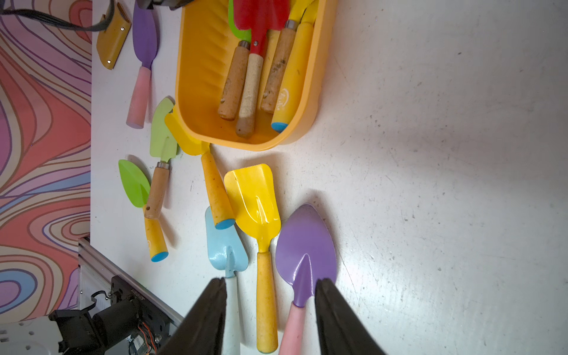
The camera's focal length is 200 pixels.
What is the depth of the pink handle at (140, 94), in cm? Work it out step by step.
True size ≈ 10.4 cm
Edges: (134, 127), (146, 67)
Apparent size = √((146 - 134)² + (127 - 67)²) = 61 px
Distance from the camera = focal length × true size / apparent size = 200 × 10.4 / 61 = 34.1 cm
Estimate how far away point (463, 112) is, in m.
0.16
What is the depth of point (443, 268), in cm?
17.1
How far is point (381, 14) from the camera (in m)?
0.19
